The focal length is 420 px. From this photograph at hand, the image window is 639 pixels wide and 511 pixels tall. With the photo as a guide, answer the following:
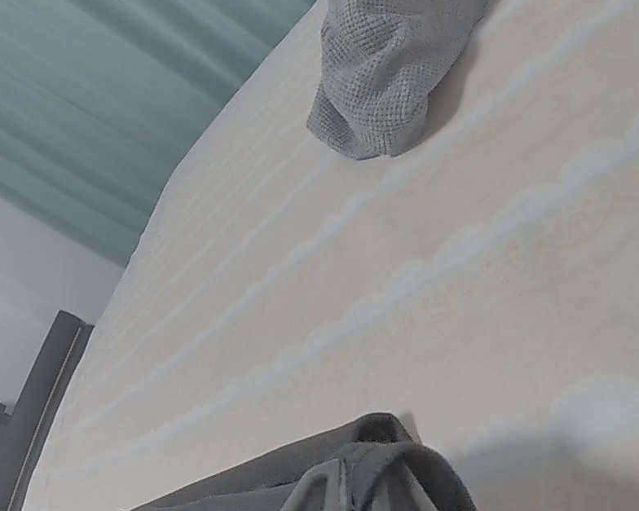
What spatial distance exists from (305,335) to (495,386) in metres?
0.118

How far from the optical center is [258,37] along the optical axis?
139.4 centimetres

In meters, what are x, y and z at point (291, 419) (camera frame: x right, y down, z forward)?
(-0.014, 0.077, 0.192)

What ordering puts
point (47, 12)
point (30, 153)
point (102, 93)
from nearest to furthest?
point (47, 12) < point (102, 93) < point (30, 153)

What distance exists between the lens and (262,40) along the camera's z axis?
139.6 centimetres

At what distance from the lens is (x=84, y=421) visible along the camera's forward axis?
62.5cm

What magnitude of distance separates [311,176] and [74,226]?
2537mm

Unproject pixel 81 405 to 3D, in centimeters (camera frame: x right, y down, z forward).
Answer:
(-45.5, 28.6, 72.8)

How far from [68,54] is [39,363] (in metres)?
1.636

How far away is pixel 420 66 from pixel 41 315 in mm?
2712

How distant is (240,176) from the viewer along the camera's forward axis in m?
0.553

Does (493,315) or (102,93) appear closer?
(493,315)

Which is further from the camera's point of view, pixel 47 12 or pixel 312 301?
pixel 47 12

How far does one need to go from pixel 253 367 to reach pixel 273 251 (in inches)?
3.82

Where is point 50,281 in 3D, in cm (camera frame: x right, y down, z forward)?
(-161.7, 16.2, 230.2)

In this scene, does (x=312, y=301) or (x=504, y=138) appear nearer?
(x=504, y=138)

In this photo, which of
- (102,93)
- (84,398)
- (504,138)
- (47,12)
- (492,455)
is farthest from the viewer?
(102,93)

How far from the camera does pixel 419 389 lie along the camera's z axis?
0.464 ft

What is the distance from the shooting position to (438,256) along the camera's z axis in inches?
6.57

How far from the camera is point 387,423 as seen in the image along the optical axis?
133mm

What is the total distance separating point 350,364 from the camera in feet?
0.582

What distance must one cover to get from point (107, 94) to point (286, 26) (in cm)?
86.6

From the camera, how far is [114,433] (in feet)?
1.449
